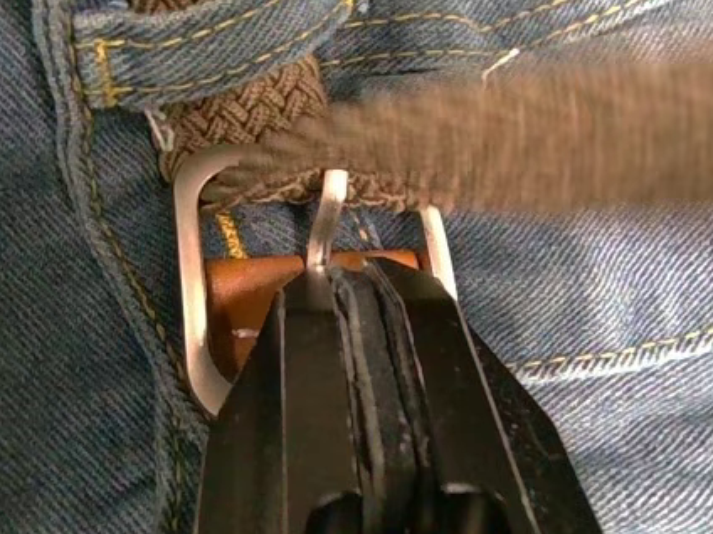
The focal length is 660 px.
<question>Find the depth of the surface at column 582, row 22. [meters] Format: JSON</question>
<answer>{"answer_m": 0.13}</answer>
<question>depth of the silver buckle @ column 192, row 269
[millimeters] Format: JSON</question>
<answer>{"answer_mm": 89}</answer>
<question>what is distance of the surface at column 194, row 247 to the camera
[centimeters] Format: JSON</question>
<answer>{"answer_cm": 9}</answer>
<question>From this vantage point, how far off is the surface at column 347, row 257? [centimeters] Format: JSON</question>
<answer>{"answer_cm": 10}</answer>
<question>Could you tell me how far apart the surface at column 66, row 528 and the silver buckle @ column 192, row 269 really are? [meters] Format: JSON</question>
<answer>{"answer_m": 0.04}</answer>
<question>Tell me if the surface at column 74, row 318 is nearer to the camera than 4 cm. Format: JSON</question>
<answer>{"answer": false}</answer>
